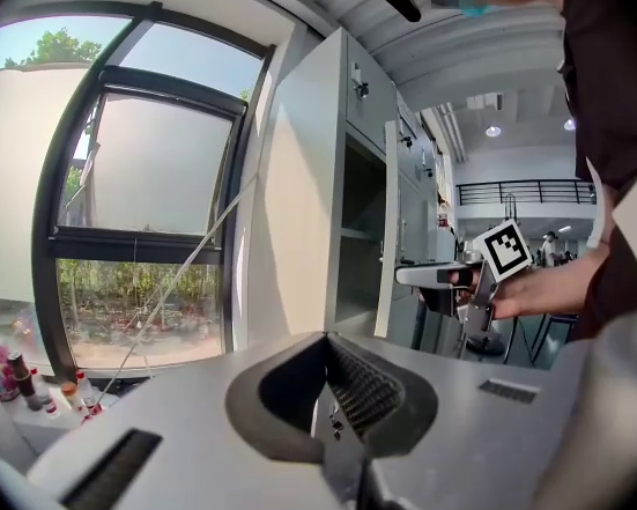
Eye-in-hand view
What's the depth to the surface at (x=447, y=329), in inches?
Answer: Looks like 32.0 in.
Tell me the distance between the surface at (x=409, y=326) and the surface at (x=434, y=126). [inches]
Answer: Looks like 216.0 in.
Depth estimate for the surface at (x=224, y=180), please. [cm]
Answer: Around 80.0 cm.
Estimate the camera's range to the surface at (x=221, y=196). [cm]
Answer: 80.4 cm.
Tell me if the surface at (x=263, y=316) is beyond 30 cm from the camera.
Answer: yes
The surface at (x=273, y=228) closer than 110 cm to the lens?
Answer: yes
